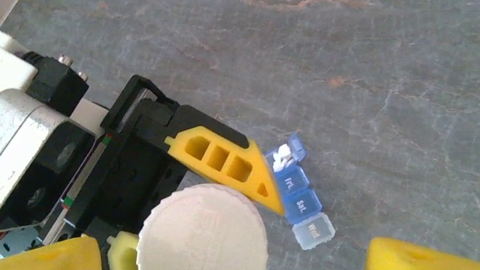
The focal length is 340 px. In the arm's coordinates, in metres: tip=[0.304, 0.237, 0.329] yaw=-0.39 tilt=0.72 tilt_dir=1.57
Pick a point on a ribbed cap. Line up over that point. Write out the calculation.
Ribbed cap: pixel (202, 254)
Where the gripper would land: (242, 248)
Offset right in the picture ≈ -0.011 m
Offset up in the picture ≈ -0.001 m
Picture right, in the arm's axes = (cos(yaw), sin(yaw)) = (cos(-0.39), sin(-0.39)) = (0.925, -0.380)
Picture up, in the arm's axes = (-sin(yaw), cos(yaw)) = (0.380, 0.925)
Move = offset right · picture right + offset up · picture up = -0.011 · (0.925, -0.380) + (-0.001) · (0.380, 0.925) = (-0.011, 0.003) m
Goal = tip + move = (0.304, 0.237) + (-0.011, 0.003) = (0.293, 0.240) m
Length of the move = √((-0.011)² + 0.003²) = 0.011 m
Lined up before moving (within 0.02 m)? 0.011 < 0.02, so yes
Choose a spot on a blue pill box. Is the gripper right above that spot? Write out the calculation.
Blue pill box: pixel (301, 194)
Where the gripper would land: (242, 248)
Offset right in the picture ≈ -0.015 m, after correcting for the viewing angle (in raw pixels, the point is right of the landing spot)
Offset up in the picture ≈ 0.018 m
Picture right, in the arm's axes = (cos(yaw), sin(yaw)) = (cos(-0.39), sin(-0.39)) = (0.925, -0.380)
Picture up, in the arm's axes = (-sin(yaw), cos(yaw)) = (0.380, 0.925)
Move = offset right · picture right + offset up · picture up = -0.015 · (0.925, -0.380) + 0.018 · (0.380, 0.925) = (-0.007, 0.022) m
Goal = tip + move = (0.304, 0.237) + (-0.007, 0.022) = (0.297, 0.259) m
Length of the move = √((-0.007)² + 0.022²) = 0.023 m
Lined up (within 0.02 m)? 0.023 ≥ 0.02, so no
